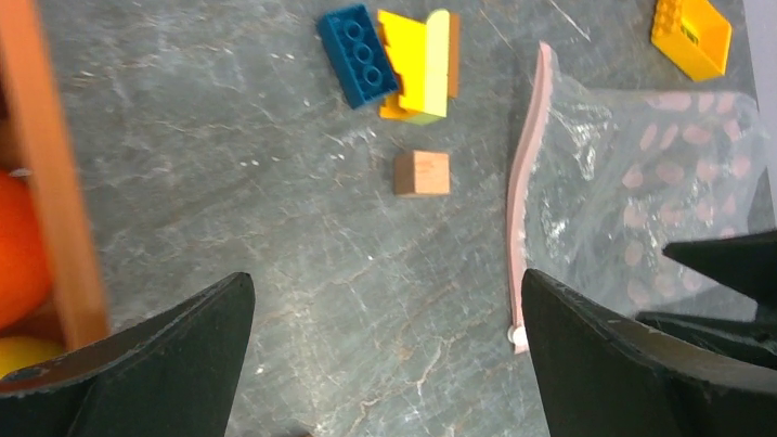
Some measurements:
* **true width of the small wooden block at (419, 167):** 3.9 centimetres
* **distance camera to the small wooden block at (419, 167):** 32.8 centimetres
